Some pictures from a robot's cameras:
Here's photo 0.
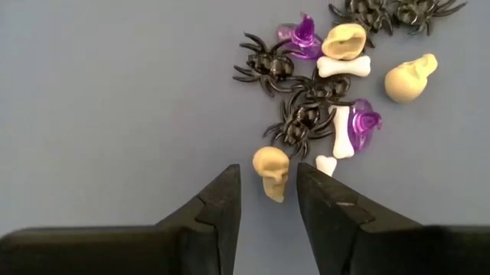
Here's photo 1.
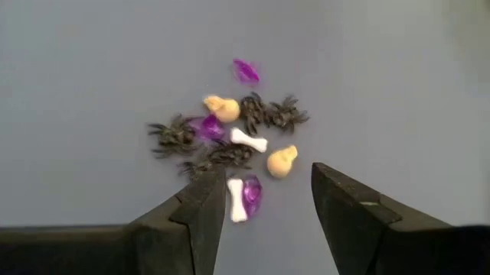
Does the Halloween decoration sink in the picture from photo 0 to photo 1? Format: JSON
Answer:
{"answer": "yes"}
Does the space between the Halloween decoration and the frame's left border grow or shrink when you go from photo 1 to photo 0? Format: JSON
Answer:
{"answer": "grow"}
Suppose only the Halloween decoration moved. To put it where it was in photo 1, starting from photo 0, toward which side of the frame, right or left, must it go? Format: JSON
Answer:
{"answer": "left"}
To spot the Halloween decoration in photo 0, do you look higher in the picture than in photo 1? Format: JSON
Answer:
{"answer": "yes"}
